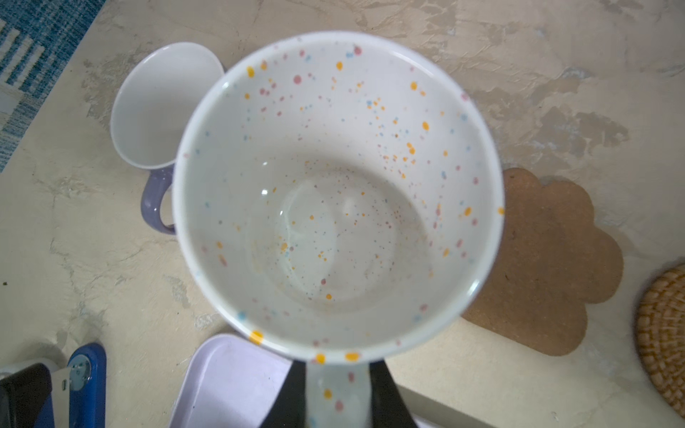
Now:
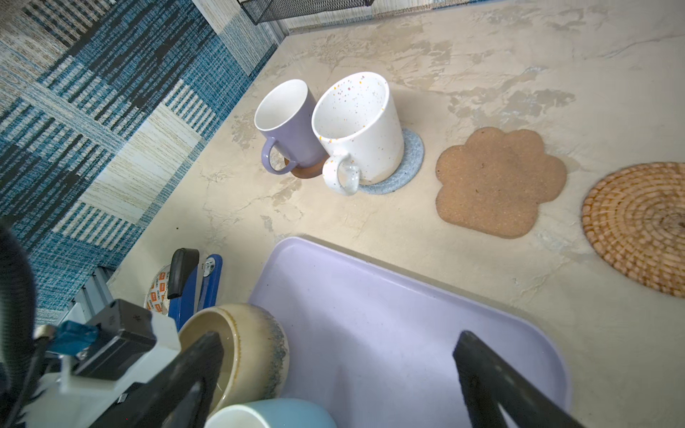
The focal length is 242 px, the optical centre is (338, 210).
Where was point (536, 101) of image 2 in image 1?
[578, 131]
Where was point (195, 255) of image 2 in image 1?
[36, 379]
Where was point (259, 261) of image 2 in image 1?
[174, 360]
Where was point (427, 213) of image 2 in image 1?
hidden
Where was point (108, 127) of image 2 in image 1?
out of view
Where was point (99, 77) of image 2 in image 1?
out of view
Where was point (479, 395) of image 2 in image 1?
on the gripper
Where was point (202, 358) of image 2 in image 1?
on the gripper
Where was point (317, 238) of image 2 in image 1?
hidden
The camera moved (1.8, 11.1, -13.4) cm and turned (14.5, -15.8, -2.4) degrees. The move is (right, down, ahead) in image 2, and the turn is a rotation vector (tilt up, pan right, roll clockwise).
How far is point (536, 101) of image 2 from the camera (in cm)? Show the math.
Match in image 1: (578, 131)
Lens distortion: small
Without the rotation = (578, 131) rotated by (-14.5, 15.8, 2.4) degrees = (746, 191)
Parallax in x = 746 − 536 = 210 px
Pixels from centre = 746 − 338 = 408 px
Depth = (focal length × move right − pixels from centre × move ahead) ÷ parallax = (242 × 1.8 − 408 × (-13.4)) ÷ 210 = (435.6 − (-5467.2)) ÷ 210 = 5902.8 ÷ 210 = 28.1 cm
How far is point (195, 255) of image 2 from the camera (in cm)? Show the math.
Match in image 1: (36, 379)
Lens distortion: small, but non-square pixels can throw off triangulation
Depth ≈ 35.0 cm
